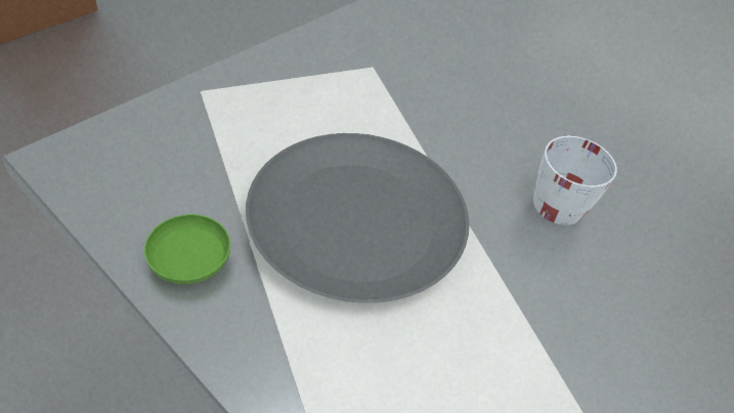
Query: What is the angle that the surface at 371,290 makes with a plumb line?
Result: Around 65 deg
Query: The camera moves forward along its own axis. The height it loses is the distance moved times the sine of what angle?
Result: Around 48 deg
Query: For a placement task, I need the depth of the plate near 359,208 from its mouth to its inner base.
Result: Around 1.6 centimeters
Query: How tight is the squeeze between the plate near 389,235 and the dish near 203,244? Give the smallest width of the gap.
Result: Around 1.8 centimeters
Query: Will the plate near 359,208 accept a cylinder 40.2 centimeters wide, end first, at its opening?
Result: No
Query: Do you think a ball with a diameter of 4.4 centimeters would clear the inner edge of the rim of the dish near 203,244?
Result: Yes
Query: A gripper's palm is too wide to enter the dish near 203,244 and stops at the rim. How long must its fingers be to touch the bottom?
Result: Around 1.3 centimeters
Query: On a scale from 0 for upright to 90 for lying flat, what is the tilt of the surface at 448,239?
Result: Around 64 deg
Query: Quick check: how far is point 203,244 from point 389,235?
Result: Around 17.2 centimeters
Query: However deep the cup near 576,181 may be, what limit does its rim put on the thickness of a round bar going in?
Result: Around 6.7 centimeters
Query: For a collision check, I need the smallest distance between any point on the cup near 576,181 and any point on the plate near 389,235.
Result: Around 7.9 centimeters
